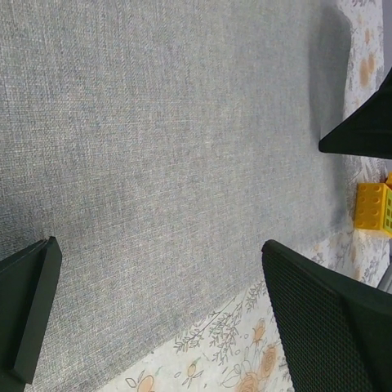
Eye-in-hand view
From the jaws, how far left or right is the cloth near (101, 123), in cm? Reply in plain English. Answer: In the left-right direction, the cloth near (101, 123) is displaced from the claw by 2.9 cm to the left.
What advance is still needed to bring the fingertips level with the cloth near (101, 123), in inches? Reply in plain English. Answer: The approach depth from the fingertips to the cloth near (101, 123) is about 2.4 in.
